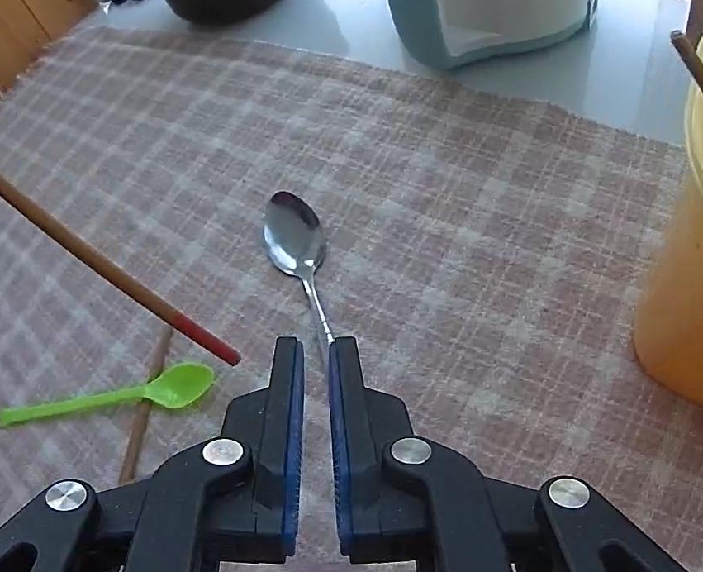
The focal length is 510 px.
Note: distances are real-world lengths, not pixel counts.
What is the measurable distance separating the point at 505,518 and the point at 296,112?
1.056 ft

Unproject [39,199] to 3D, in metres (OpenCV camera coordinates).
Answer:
(-0.269, -0.068, 0.375)

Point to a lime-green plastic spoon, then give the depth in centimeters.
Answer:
[128,395], 26.7 centimeters

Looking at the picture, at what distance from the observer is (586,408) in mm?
215

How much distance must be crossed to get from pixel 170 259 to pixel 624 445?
0.278 meters

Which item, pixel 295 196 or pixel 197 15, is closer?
pixel 295 196

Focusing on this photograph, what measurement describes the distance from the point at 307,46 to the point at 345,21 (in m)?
0.042

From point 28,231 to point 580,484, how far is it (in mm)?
424

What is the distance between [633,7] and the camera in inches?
12.92

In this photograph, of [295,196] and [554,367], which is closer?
[554,367]

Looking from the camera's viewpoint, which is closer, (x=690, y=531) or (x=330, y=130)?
(x=690, y=531)

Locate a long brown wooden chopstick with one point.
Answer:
[54, 226]

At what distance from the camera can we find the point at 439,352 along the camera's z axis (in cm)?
24.5

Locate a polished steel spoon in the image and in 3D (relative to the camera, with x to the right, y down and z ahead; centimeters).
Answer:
(297, 234), at (-3.1, -2.9, 29.0)

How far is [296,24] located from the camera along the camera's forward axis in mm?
404

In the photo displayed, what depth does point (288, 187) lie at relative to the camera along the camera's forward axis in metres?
0.314

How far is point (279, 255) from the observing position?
0.288 meters

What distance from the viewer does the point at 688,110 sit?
0.120 m

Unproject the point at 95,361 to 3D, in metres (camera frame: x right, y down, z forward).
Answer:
(-0.158, 0.051, 0.287)

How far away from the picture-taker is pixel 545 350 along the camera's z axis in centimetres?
23.3
